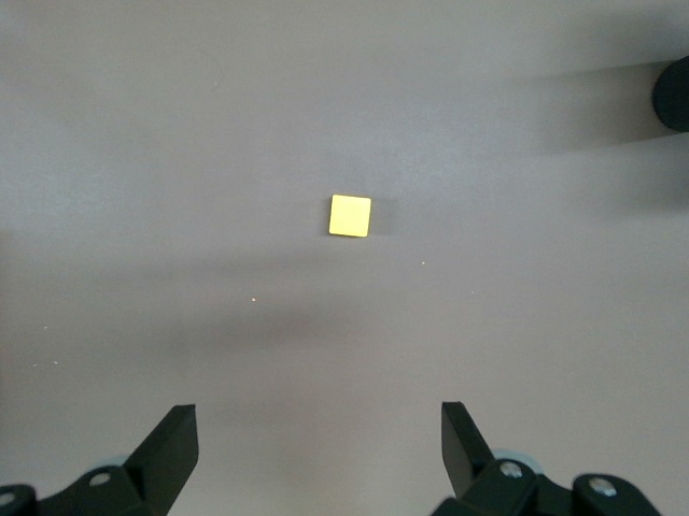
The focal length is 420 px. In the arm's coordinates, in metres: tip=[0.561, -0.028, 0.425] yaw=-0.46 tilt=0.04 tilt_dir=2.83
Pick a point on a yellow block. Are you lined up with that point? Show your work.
Yellow block: pixel (350, 214)
Where the gripper would land: (348, 265)
Gap right in the picture ~ 0.005 m
Gap up in the picture ~ 0.072 m
Picture right, in the arm's axes = (cos(yaw), sin(yaw)) = (cos(-0.46), sin(-0.46)) = (0.896, -0.444)
Picture up, in the arm's axes = (-sin(yaw), cos(yaw)) = (0.444, 0.896)
Move = gap right * picture right + gap up * picture up = 0.005 * (0.896, -0.444) + 0.072 * (0.444, 0.896) = (0.036, 0.062) m
Target = tip + move = (0.561, -0.028) + (0.036, 0.062) = (0.597, 0.034) m
Distance to move = sqrt(0.036**2 + 0.062**2) = 0.072 m
Lined up (within 0.02 m)? 0.072 >= 0.02, so no
